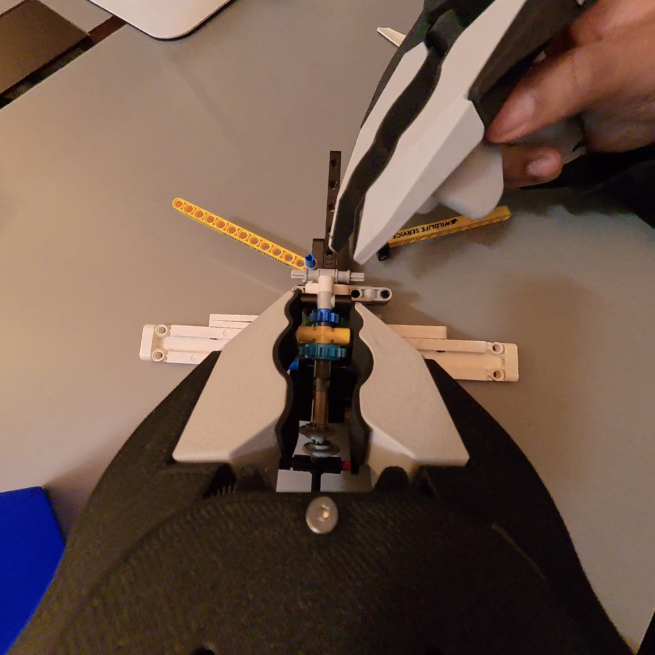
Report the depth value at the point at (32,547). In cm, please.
13.7 centimeters

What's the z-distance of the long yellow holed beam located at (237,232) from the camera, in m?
0.167 meters

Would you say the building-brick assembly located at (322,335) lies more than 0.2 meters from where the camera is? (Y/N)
N

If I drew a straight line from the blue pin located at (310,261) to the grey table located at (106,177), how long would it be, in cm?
20.6 centimeters

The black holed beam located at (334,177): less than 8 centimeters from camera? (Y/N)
N

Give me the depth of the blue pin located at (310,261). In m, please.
0.146 meters

